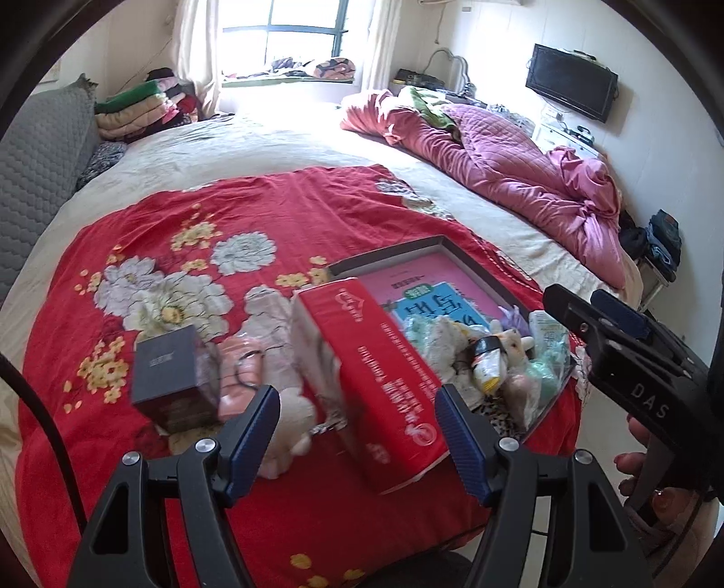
Give the pixel coordinates of a red floral blanket. If something is missing from the image, reply "N/A".
=> (280, 212)
For this photo, is the spot at (133, 359) or the dark small box closer to the camera? If something is missing from the image, reply "N/A".
=> dark small box
distance from the red box at pixel (385, 375) to the spot at (422, 433) in centimeters? Number only. If something is missing from the image, reply "N/A".
=> 5.1
